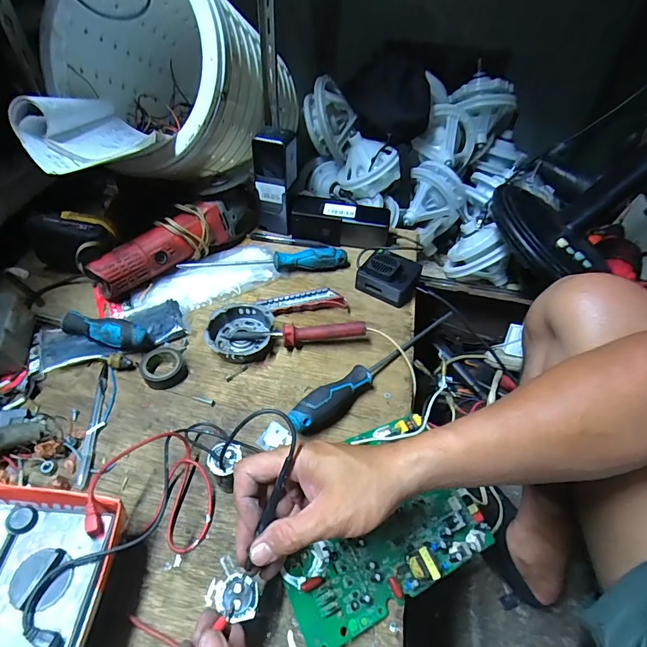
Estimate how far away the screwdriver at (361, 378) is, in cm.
50.2
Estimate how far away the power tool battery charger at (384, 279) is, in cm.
60.4
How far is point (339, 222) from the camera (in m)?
0.643
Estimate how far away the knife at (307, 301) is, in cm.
57.9
